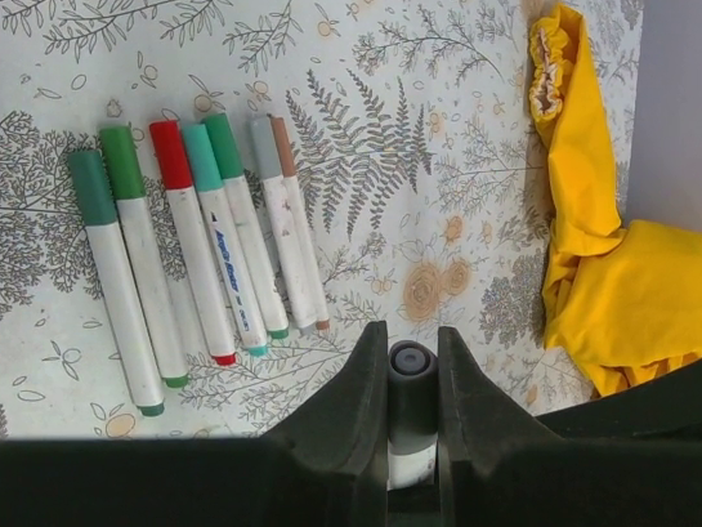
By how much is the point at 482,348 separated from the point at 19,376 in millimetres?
331

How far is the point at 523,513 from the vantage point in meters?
0.04

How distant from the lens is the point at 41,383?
24.8 centimetres

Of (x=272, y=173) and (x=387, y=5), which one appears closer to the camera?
(x=272, y=173)

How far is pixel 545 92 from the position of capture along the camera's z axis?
0.45 metres

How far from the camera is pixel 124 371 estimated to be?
270 millimetres

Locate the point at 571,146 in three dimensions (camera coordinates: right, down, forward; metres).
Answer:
(0.193, -0.103, 0.462)

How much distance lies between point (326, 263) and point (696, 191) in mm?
523

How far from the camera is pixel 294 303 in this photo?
0.32 metres

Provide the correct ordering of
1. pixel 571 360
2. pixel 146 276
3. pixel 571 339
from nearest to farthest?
1. pixel 146 276
2. pixel 571 339
3. pixel 571 360

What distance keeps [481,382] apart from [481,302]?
36.7cm

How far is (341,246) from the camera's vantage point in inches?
13.68

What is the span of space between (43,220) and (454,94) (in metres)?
0.28

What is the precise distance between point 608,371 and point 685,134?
1.013 feet

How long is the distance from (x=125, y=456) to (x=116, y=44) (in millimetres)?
253

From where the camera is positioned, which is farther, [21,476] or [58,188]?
[58,188]

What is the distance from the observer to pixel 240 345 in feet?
1.01

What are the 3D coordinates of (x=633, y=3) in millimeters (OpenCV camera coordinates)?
(315, -292, 579)

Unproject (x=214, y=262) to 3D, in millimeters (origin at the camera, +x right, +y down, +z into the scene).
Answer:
(-68, -1, 292)

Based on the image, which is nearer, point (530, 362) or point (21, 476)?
point (21, 476)

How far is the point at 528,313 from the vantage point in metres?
0.51

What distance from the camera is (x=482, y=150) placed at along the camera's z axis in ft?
1.41

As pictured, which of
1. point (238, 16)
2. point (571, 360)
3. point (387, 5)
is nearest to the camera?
point (238, 16)
